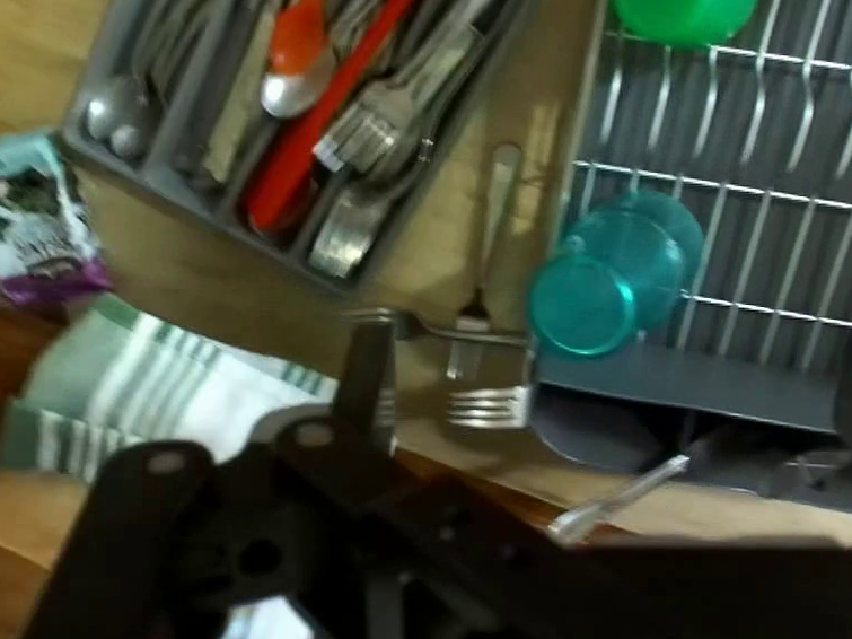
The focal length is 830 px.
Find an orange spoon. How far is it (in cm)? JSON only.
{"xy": [300, 57], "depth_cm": 58.3}
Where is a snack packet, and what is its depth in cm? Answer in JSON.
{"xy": [15, 181], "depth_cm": 63.5}
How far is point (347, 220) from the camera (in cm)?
63.5
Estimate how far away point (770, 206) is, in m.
0.57
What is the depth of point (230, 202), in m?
0.62
